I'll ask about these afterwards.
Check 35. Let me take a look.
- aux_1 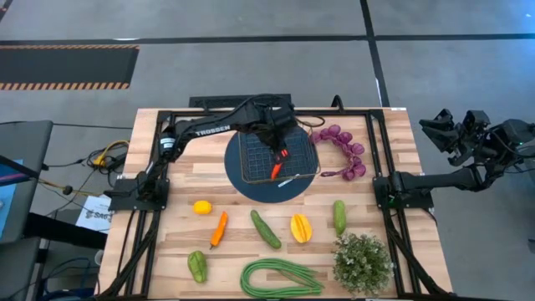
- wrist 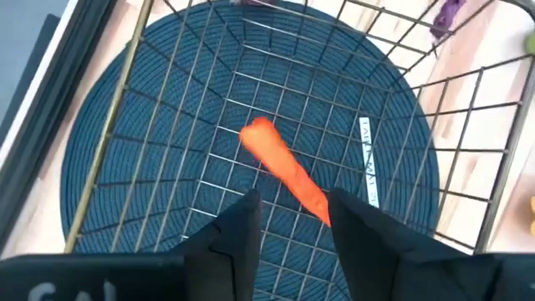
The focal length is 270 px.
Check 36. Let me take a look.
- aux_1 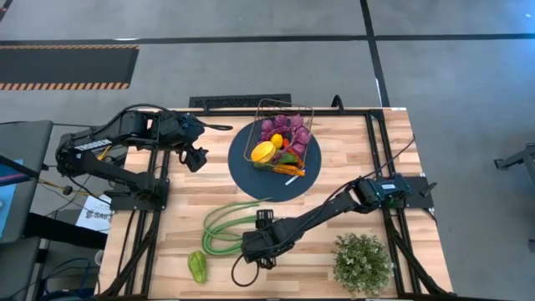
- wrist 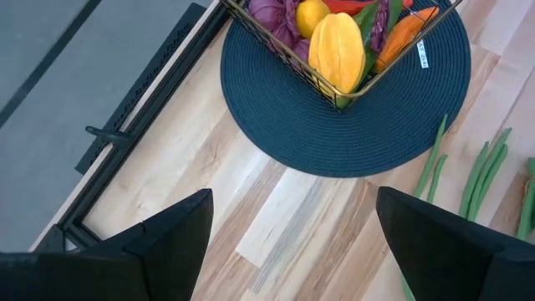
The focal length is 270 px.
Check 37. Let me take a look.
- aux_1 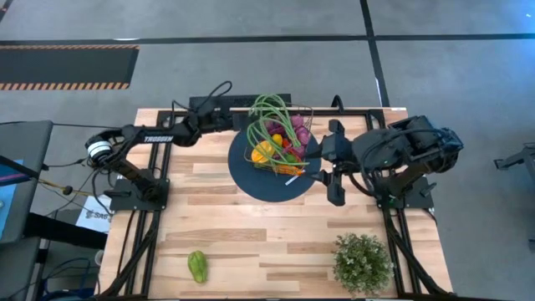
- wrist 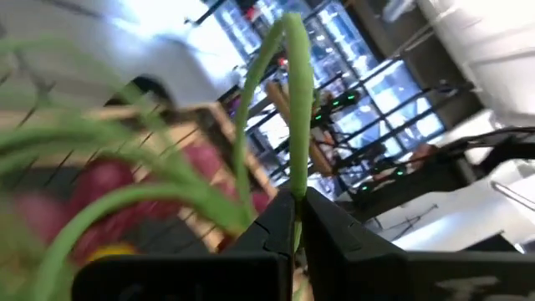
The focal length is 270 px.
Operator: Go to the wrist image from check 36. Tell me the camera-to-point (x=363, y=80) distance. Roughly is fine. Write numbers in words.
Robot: forty centimetres
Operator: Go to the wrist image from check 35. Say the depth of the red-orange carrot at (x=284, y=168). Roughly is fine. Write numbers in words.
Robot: twenty-four centimetres
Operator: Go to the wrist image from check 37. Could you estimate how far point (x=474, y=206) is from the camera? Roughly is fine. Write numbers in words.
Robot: three hundred thirty-seven centimetres
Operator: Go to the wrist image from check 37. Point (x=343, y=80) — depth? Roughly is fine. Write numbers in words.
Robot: three hundred forty-nine centimetres
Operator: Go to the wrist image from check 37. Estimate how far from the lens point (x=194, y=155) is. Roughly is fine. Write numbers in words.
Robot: twenty-six centimetres
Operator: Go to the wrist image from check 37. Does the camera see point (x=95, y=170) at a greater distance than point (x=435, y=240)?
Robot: no
